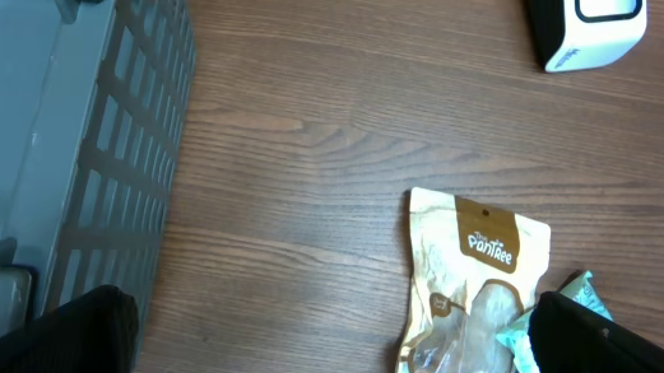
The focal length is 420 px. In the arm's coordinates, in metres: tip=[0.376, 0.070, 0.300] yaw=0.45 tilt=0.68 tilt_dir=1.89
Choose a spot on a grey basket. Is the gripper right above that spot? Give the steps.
Grey basket: pixel (56, 56)
Where the gripper would land: (294, 270)
Gap right in the picture ≈ -0.100 m
Gap up in the picture ≈ 0.086 m
Picture right, in the arm's axes = (cos(yaw), sin(yaw)) = (cos(0.45), sin(0.45)) = (0.900, 0.435)
Picture up, in the arm's axes = (-sin(yaw), cos(yaw)) = (-0.435, 0.900)
Move = gap right × picture right + gap up × picture up = -0.100 × (0.900, 0.435) + 0.086 × (-0.435, 0.900) = (-0.127, 0.034) m
Goal = tip + move = (0.376, 0.070) + (-0.127, 0.034) = (0.249, 0.104) m
Distance to move = √((-0.127)² + 0.034²) = 0.131 m
Lined up (within 0.02 m)? 0.131 ≥ 0.02, so no
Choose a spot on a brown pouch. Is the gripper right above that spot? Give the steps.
Brown pouch: pixel (478, 245)
Where the gripper would land: (294, 270)
Gap right in the picture ≈ 0.163 m
Gap up in the picture ≈ 0.023 m
Picture right, in the arm's axes = (cos(yaw), sin(yaw)) = (cos(0.45), sin(0.45)) = (0.900, 0.435)
Picture up, in the arm's axes = (-sin(yaw), cos(yaw)) = (-0.435, 0.900)
Move = gap right × picture right + gap up × picture up = 0.163 × (0.900, 0.435) + 0.023 × (-0.435, 0.900) = (0.137, 0.092) m
Goal = tip + move = (0.376, 0.070) + (0.137, 0.092) = (0.513, 0.162) m
Distance to move = √(0.137² + 0.092²) = 0.165 m
Lined up (within 0.02 m)? 0.165 ≥ 0.02, so no
